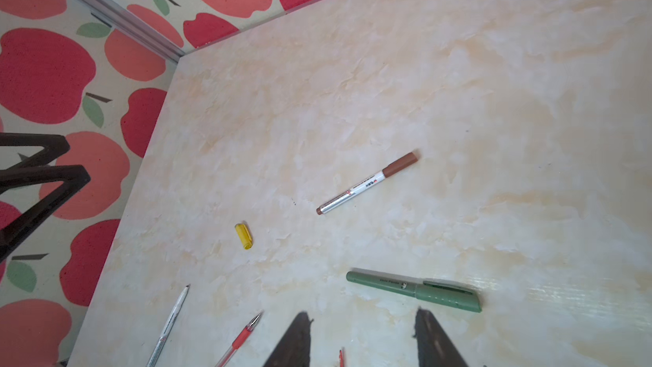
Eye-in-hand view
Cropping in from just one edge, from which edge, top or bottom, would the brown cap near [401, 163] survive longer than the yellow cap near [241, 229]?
bottom

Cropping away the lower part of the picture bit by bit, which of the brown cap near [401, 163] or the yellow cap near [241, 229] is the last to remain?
the brown cap

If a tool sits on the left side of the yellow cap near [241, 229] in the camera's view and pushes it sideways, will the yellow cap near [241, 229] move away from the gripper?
no

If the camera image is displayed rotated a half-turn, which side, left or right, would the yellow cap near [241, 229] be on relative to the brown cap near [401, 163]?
right

